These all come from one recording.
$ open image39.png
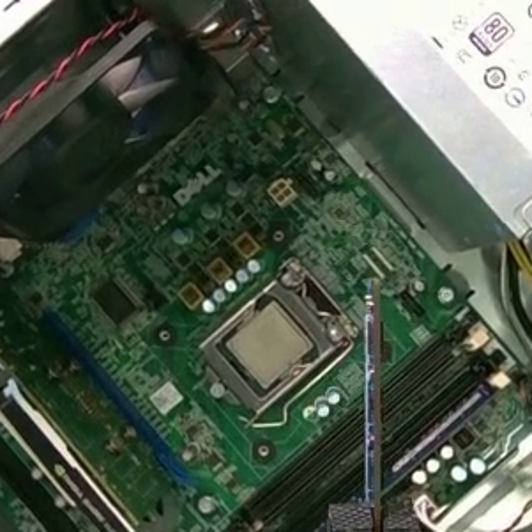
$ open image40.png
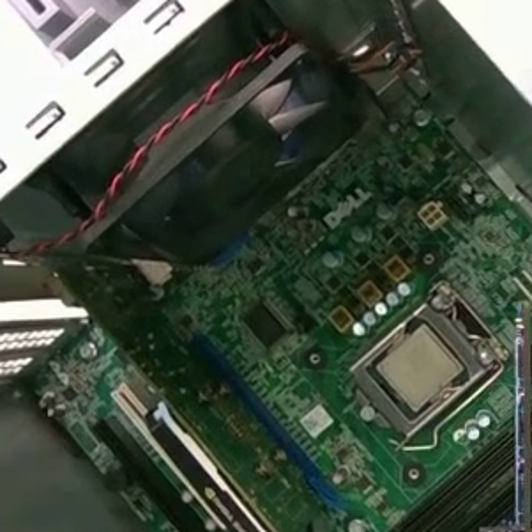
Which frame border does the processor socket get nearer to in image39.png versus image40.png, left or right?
left

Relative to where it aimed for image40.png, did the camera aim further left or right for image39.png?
right

